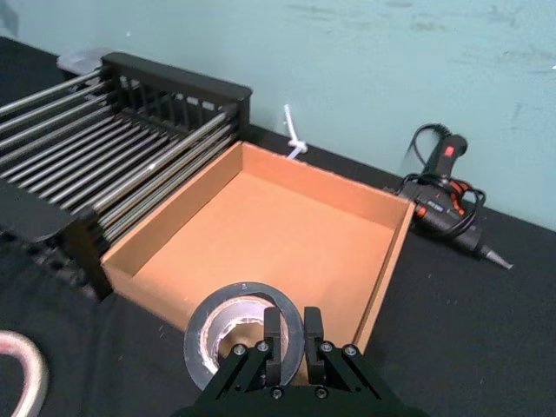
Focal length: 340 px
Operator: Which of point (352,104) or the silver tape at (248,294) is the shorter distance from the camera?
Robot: The silver tape at (248,294).
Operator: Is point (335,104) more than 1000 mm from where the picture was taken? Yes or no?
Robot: No.
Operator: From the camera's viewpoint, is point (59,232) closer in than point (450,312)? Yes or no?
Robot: Yes.
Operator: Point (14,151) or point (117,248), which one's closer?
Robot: Point (117,248).
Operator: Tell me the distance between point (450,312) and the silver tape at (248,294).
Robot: Approx. 194 mm.
